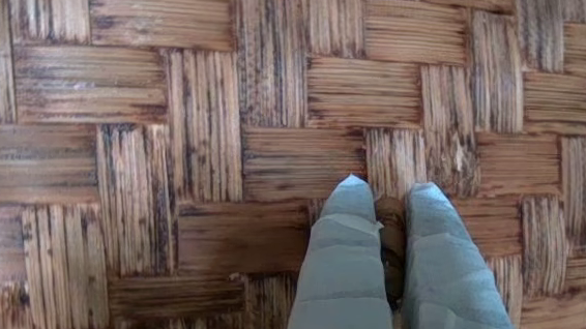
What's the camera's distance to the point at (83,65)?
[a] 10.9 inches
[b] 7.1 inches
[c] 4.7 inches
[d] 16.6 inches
[c]
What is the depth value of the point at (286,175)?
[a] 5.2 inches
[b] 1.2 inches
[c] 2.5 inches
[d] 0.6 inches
[a]
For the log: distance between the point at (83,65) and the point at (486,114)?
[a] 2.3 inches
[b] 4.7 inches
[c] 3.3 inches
[c]
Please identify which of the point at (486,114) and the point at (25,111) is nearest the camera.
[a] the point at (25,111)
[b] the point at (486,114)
[a]
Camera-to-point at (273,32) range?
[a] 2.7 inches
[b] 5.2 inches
[b]
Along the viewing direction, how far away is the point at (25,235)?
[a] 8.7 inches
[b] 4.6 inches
[b]
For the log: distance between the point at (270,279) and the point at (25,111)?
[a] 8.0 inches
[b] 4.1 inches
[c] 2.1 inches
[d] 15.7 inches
[c]
